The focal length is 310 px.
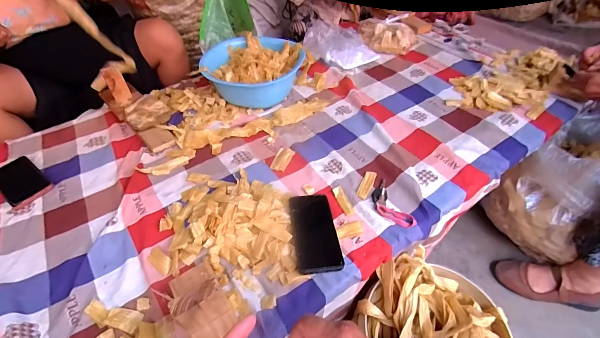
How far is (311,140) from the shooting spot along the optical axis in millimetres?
740

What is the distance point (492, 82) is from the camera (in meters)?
0.834

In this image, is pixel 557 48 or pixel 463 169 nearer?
pixel 463 169

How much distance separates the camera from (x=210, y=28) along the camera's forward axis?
1063mm

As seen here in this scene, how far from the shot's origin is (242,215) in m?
0.585

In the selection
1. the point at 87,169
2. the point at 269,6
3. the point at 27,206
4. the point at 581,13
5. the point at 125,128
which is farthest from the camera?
the point at 581,13

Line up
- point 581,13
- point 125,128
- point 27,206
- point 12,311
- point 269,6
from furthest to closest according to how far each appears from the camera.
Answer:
point 581,13
point 269,6
point 125,128
point 27,206
point 12,311

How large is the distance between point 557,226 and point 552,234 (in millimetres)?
28

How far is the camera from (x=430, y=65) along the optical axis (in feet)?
3.071

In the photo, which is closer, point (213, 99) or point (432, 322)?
point (432, 322)

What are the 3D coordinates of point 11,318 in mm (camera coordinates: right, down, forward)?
(-437, 227, 474)

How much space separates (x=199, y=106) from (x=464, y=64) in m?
0.770

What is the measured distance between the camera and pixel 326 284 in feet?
1.671

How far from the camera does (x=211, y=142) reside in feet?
2.413

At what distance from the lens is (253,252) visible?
551 mm

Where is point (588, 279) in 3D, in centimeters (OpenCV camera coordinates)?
(67.2, 25.7, 73.1)

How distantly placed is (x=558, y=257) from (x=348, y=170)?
56.4 centimetres

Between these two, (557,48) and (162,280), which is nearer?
(162,280)

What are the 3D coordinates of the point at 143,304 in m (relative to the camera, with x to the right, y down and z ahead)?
(-0.247, 0.214, 0.497)

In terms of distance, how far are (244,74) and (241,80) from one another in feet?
0.073

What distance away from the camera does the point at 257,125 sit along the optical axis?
0.790m

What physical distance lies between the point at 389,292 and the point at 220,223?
1.099 feet

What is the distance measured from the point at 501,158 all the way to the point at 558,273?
1.211ft
